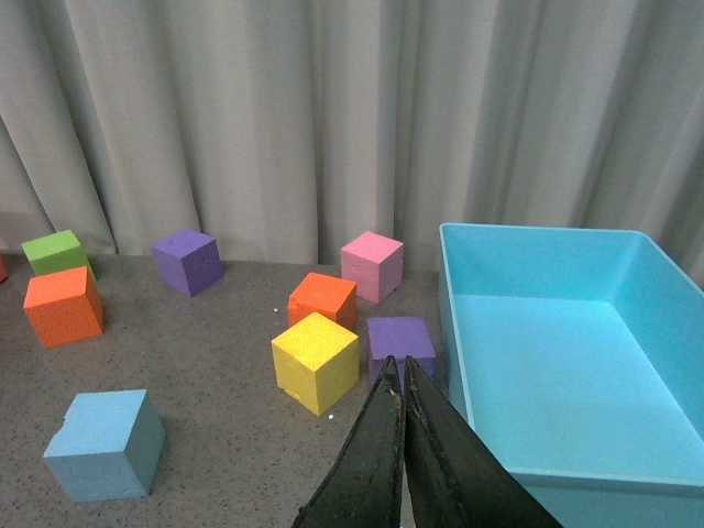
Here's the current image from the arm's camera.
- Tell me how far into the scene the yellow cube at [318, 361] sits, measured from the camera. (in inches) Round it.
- 15 in
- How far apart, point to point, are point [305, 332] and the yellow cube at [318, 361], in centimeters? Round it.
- 4 cm
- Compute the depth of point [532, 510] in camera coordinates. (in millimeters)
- 59 mm
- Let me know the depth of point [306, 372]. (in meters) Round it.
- 0.39 m
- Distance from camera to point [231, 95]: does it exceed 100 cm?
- No
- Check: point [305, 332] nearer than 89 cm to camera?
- Yes
